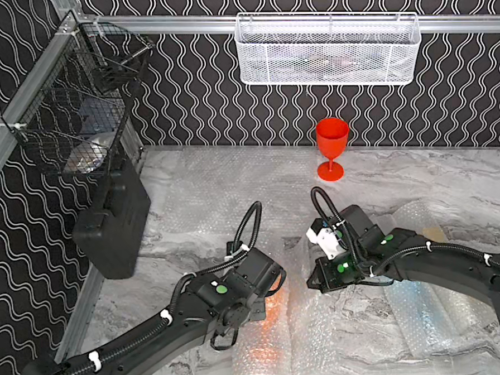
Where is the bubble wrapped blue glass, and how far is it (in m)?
(433, 321), 0.817 m
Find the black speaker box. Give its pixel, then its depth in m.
(111, 229), 0.836 m
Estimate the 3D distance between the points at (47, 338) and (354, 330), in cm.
65.0
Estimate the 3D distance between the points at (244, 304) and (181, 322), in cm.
10.2
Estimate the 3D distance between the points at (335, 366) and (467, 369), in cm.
27.7
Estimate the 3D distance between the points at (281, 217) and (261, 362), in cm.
38.6
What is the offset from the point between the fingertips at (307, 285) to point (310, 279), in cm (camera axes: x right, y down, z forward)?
0.6, -1.6, -1.7
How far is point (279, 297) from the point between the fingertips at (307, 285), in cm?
6.6
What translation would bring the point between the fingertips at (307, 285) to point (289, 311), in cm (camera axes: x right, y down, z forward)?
-3.9, 5.4, -0.6
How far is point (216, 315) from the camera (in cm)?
56.2
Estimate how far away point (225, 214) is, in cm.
107.6
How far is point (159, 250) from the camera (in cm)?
101.6
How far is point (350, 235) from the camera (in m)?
0.733
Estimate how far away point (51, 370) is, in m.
0.429
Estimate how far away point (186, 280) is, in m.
0.615
